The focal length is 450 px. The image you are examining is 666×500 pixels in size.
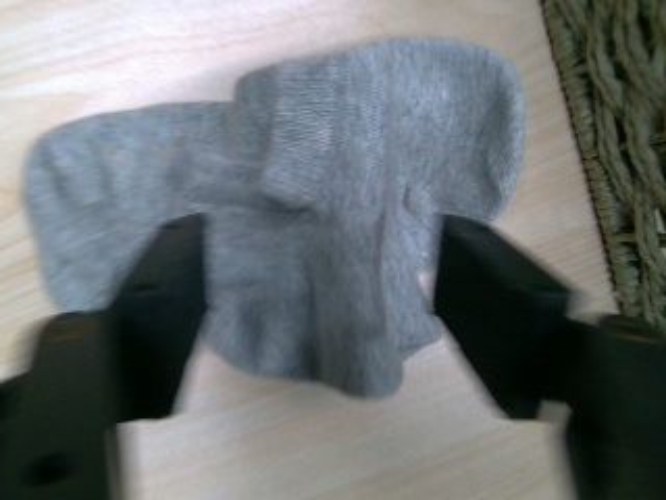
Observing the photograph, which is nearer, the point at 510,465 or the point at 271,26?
the point at 271,26

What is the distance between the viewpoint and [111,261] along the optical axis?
0.457 feet

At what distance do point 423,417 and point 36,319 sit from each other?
0.449ft

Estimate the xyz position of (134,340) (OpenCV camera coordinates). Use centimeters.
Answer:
(-3.3, 1.5, 7.2)

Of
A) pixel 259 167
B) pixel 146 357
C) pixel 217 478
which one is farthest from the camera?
pixel 217 478

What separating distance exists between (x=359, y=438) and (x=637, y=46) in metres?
0.145

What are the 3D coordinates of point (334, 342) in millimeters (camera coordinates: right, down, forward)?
(0, 29, 142)

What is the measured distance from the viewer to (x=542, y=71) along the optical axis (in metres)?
0.157

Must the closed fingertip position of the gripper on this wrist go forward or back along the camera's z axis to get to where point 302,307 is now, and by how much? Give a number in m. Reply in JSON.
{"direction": "forward", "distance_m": 0.031}

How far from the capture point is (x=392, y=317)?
0.146 metres

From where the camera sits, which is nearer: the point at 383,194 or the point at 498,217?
the point at 383,194

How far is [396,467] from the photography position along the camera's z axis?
16.5 centimetres

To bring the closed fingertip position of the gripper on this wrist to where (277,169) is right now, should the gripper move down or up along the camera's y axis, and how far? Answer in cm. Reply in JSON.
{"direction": "up", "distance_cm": 2.5}

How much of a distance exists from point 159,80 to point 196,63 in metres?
0.013

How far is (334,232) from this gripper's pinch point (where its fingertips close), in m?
0.023

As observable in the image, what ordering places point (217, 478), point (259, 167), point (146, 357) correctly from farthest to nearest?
point (217, 478) → point (259, 167) → point (146, 357)

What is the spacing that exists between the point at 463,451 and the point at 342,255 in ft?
0.296

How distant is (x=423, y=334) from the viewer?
151 millimetres

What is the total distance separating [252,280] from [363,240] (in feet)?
0.117

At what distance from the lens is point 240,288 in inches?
5.47

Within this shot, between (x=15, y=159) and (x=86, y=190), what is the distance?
0.078 feet

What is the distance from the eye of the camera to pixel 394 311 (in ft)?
0.479

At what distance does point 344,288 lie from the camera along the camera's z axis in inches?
5.37

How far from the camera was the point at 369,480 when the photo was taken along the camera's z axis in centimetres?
16.4

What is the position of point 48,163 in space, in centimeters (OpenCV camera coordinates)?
(-9.0, -2.7, 13.5)

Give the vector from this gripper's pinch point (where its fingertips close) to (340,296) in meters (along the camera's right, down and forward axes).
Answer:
(0.002, 0.012, 0.025)

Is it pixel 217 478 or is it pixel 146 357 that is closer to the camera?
pixel 146 357
